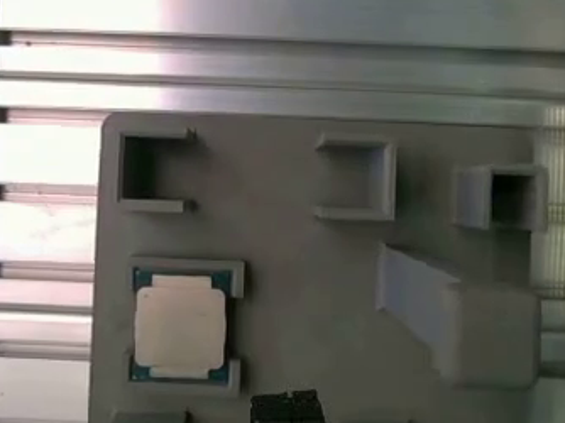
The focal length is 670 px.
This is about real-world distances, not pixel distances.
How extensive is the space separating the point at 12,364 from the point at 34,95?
13.9 centimetres

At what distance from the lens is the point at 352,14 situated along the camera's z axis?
34.2 centimetres

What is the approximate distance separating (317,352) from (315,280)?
0.119 ft

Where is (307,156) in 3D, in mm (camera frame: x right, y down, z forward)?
(12, -28, 338)

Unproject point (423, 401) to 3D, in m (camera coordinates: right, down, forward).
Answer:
(0.070, 0.095, 0.347)

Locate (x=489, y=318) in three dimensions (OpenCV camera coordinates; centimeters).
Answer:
(6.1, 3.1, 20.3)

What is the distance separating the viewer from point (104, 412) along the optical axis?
338 mm

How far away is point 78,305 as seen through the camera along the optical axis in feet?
1.127

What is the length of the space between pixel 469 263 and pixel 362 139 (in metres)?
0.093

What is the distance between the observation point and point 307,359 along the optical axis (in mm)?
343

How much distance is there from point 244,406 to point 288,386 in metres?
0.024

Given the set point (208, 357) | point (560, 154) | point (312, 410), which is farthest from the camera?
point (560, 154)

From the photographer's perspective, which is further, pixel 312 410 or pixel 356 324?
pixel 356 324

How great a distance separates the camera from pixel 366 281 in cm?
34.2

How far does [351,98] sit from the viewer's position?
0.345 metres

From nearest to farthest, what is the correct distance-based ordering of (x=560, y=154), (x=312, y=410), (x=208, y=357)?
1. (x=312, y=410)
2. (x=208, y=357)
3. (x=560, y=154)

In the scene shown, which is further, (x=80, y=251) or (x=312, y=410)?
(x=80, y=251)

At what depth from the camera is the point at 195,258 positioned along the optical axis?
0.337 metres

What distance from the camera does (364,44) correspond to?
344 millimetres

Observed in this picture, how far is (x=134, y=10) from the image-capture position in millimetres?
337

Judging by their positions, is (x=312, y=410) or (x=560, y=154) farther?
(x=560, y=154)

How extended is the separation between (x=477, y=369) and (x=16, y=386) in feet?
0.796

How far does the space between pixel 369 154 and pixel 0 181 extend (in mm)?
188
